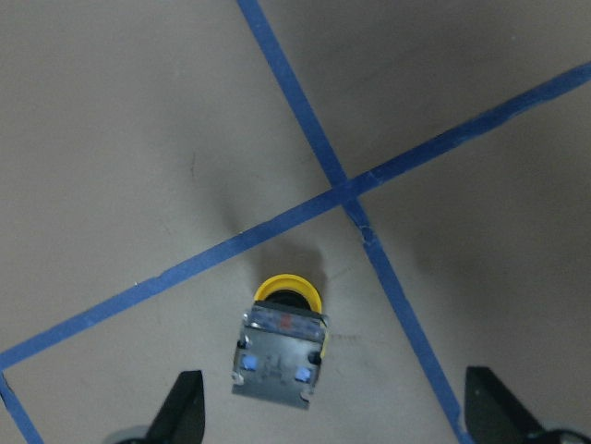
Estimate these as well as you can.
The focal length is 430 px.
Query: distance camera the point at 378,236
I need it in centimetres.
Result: Approximately 24.1 cm.
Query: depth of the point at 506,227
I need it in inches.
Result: Approximately 9.4 in.
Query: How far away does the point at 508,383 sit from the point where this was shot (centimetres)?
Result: Approximately 24.9 cm.
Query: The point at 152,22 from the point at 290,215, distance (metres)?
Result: Approximately 0.128 m.
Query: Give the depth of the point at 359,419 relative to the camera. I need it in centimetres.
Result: Approximately 25.6 cm.
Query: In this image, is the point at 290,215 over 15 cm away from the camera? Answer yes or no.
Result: Yes.
